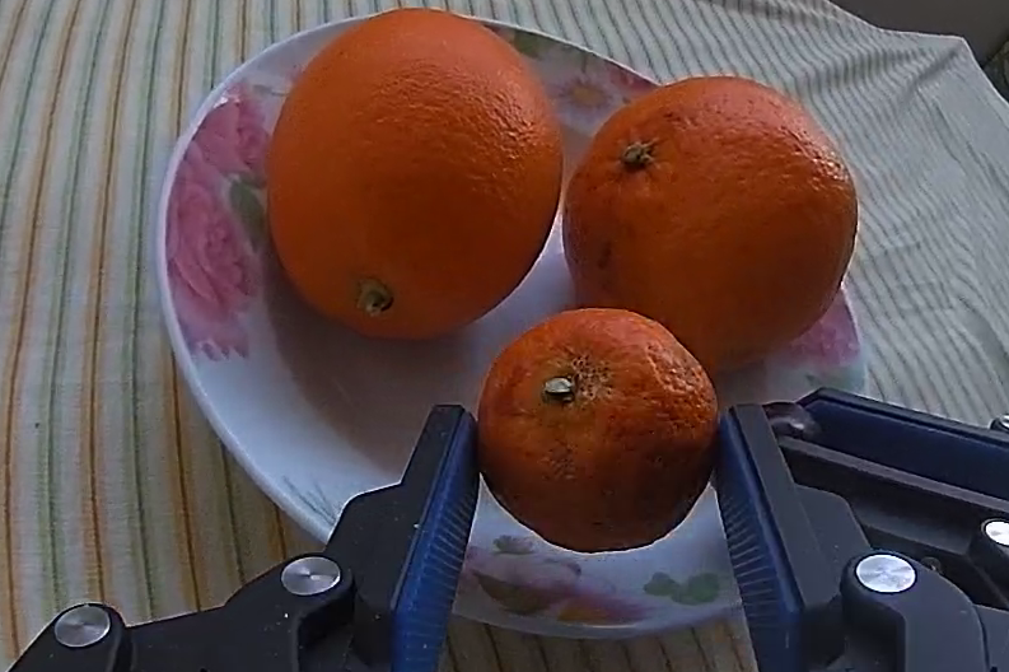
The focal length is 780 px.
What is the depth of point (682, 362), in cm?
11.8
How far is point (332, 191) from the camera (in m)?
0.138
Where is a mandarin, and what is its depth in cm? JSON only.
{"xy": [597, 428], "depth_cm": 10.8}
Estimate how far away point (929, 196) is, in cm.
34.5
